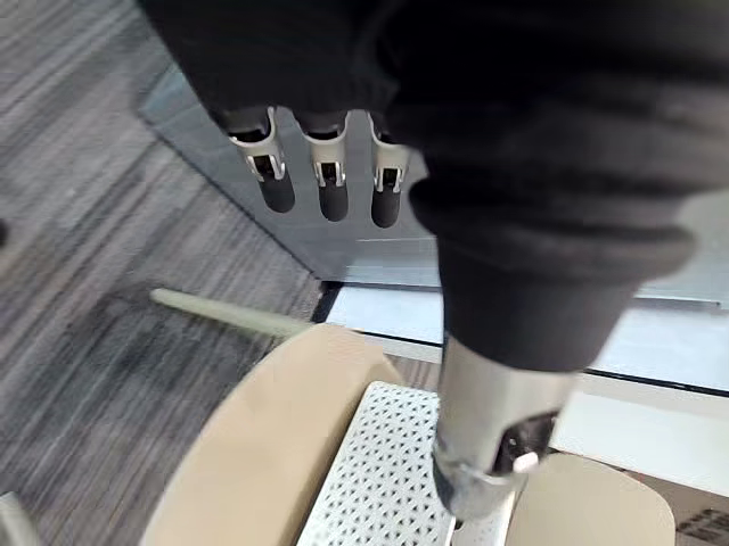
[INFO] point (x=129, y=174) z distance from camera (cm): 55.0
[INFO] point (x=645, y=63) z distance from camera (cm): 3.5
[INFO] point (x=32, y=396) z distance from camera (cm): 46.6
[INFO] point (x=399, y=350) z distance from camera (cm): 70.6
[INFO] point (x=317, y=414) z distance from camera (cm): 33.7
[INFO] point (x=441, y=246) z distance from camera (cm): 6.2
